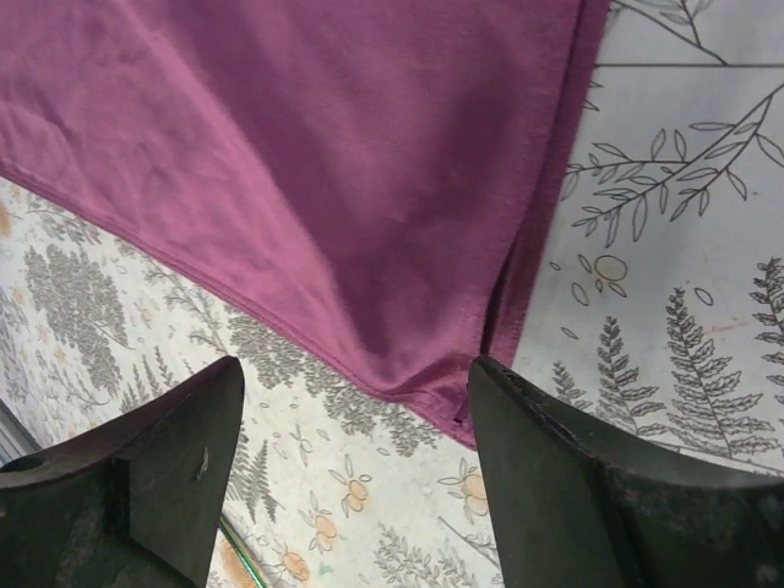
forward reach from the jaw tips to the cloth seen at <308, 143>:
85 millimeters
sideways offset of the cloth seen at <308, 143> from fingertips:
Left by 17 millimeters
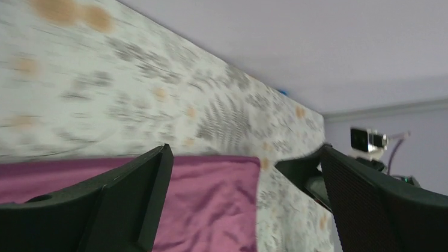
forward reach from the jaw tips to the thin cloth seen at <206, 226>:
35 millimeters
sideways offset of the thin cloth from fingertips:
Left by 57 millimeters
